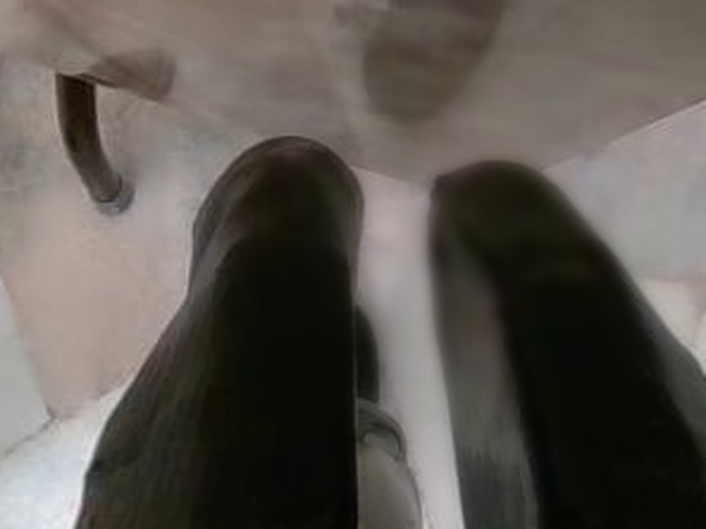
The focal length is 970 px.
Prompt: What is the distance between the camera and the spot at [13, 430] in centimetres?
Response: 64.8

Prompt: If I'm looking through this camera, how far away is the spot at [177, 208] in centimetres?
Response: 62.7

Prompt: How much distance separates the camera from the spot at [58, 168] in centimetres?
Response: 62.6

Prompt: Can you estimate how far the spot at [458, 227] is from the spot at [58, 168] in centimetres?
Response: 58.1

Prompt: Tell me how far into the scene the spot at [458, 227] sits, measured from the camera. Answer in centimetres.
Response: 8.4

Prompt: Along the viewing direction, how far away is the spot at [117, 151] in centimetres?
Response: 62.3

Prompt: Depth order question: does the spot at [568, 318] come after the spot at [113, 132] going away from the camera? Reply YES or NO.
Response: NO

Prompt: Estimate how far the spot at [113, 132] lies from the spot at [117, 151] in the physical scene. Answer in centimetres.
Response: 1.3

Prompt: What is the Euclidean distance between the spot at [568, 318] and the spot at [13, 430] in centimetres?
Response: 63.5

